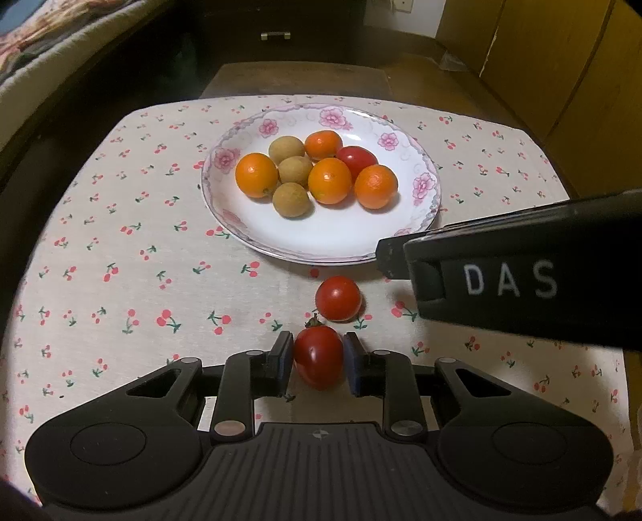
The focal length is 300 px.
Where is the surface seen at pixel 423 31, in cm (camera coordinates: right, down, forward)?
(49.3, -114.6, 102.5)

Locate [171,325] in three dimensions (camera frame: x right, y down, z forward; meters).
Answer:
(-0.101, 0.037, 0.184)

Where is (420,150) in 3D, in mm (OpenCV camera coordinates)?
(89, -107, 241)

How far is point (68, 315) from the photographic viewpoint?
0.173m

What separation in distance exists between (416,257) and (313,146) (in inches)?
8.13

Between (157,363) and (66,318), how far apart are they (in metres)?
0.096

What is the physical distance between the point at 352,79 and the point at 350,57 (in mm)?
626

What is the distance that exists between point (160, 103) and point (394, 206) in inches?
28.07

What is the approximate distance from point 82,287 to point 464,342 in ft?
0.981

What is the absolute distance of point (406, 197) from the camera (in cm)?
23.8

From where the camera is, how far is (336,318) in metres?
0.185

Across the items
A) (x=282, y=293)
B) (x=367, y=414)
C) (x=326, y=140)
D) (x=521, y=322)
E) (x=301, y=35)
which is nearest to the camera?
(x=521, y=322)

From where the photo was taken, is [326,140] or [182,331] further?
[326,140]

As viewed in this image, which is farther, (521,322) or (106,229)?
(106,229)

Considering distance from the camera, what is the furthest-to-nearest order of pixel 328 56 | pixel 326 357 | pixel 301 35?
pixel 328 56 → pixel 301 35 → pixel 326 357

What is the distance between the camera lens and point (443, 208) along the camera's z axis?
25.5 cm

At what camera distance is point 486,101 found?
846 mm

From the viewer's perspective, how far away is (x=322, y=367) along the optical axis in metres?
0.144

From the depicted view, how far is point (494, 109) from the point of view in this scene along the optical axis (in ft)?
2.677

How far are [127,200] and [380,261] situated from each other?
0.238 meters

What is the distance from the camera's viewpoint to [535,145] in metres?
0.329

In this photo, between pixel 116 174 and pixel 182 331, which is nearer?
pixel 182 331

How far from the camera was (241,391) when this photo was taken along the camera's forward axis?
7.9 cm
